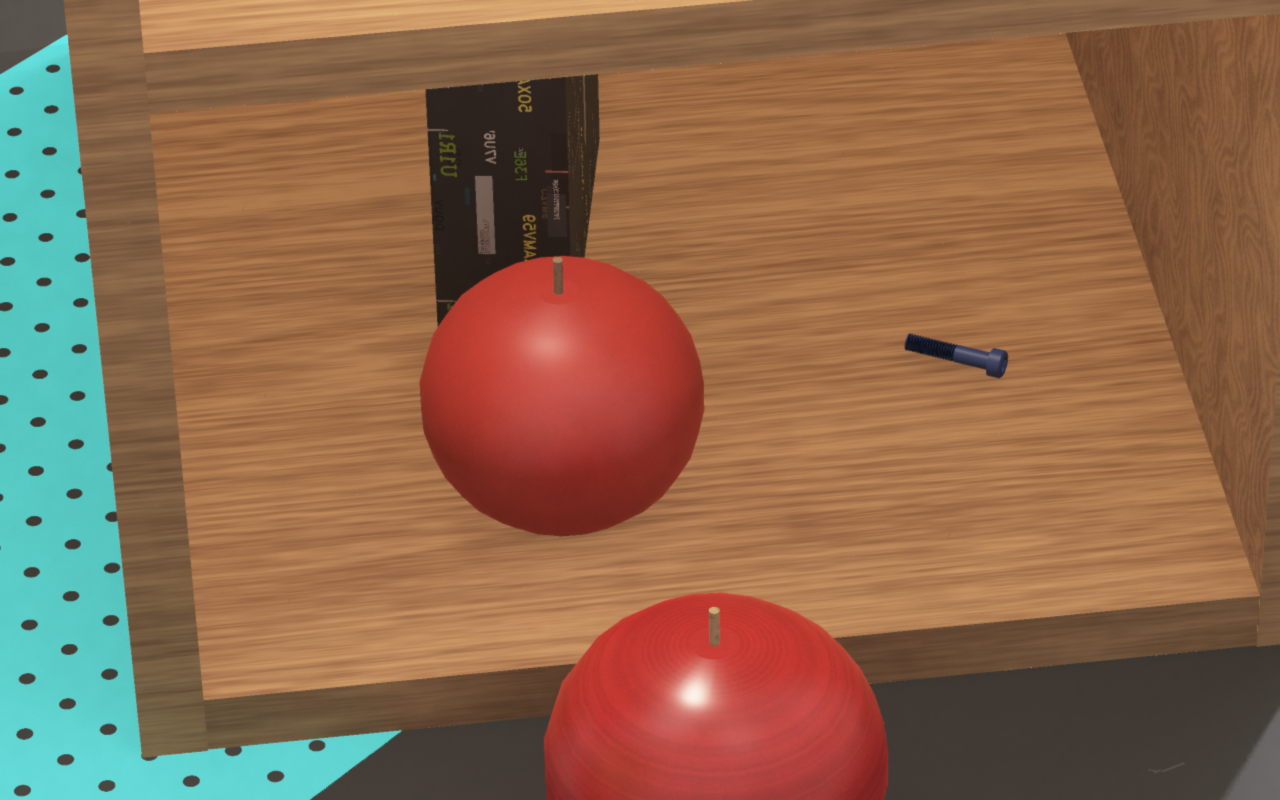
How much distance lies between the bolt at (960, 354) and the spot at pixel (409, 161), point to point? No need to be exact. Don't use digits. Eighteen centimetres.
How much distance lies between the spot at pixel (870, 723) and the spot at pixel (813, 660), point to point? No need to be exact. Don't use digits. Two centimetres.
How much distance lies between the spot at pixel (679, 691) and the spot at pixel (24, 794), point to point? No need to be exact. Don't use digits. Nineteen centimetres.
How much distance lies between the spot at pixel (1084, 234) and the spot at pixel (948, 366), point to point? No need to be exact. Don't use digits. Seven centimetres.
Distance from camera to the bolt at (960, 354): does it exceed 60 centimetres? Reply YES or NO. YES.
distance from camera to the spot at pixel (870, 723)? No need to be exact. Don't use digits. One hundred twenty-two centimetres.
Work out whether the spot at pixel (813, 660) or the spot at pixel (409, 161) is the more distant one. The spot at pixel (409, 161).
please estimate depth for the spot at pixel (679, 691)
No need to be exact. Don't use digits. One hundred twenty-one centimetres.
